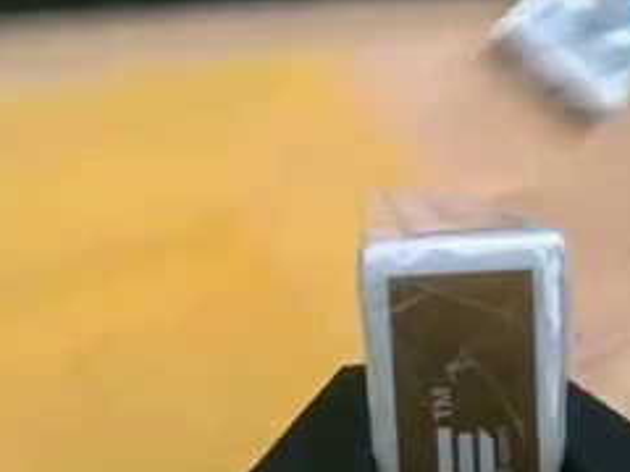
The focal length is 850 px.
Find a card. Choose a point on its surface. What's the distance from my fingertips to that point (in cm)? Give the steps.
Where the fingertips would meet: at (440, 396), depth: about 11.0 cm
Card: at (463, 433), depth: about 7.8 cm
Ahead = object depth - fingertip depth = 7.8 - 11.0 = -3.2 cm
Right of the fingertips: about -0.1 cm
Down from the fingertips: about -0.2 cm
Straight-line distance = sqrt(ahead^2 + right^2 + down^2) = sqrt((-3.2)^2 + (-0.1)^2 + (-0.2)^2) = 3.2 cm
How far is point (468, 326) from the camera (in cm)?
7.7
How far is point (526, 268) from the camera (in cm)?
7.8
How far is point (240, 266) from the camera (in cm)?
27.2
